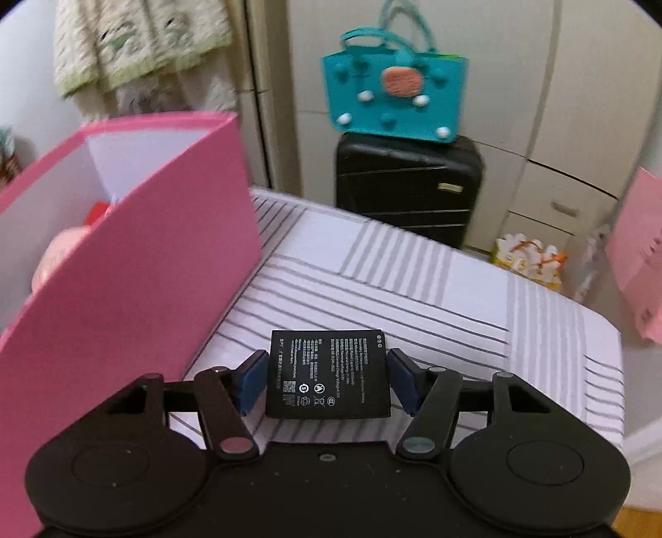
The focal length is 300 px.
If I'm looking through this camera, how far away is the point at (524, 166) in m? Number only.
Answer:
0.709
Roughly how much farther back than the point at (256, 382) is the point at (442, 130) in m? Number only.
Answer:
0.473
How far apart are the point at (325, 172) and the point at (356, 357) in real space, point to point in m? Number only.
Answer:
0.958
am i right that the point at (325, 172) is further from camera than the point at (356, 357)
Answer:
yes
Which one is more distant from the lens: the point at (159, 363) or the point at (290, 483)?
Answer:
point at (159, 363)
